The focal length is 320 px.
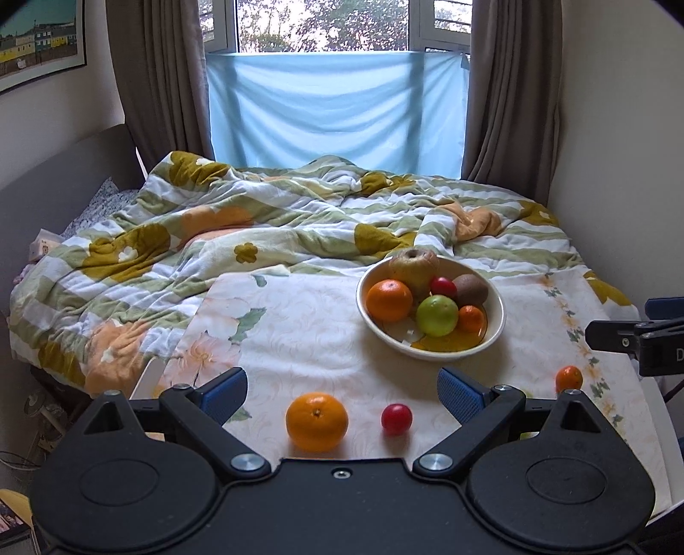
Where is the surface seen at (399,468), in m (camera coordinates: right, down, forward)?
(0.012, 0.037, 0.060)

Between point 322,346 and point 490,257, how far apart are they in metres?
0.692

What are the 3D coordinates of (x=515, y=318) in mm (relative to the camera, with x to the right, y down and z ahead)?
(252, 30, 414)

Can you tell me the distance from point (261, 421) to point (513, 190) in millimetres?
1574

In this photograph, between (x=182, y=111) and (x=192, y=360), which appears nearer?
(x=192, y=360)

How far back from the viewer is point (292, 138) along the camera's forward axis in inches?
57.91

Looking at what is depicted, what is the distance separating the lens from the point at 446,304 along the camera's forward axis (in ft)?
1.190

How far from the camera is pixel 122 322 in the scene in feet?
2.242

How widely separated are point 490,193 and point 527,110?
48.6cm

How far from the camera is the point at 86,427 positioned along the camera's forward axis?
2.49 inches

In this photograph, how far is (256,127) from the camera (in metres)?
1.438

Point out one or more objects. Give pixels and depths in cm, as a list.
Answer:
- loose orange [316, 422]: 26.3 cm

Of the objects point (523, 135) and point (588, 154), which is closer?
point (588, 154)

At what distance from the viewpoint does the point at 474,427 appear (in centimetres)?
7.5

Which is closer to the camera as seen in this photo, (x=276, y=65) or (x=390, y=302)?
(x=390, y=302)

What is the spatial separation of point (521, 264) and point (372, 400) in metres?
0.719

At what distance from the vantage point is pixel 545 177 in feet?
3.969

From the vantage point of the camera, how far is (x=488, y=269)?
2.720 ft
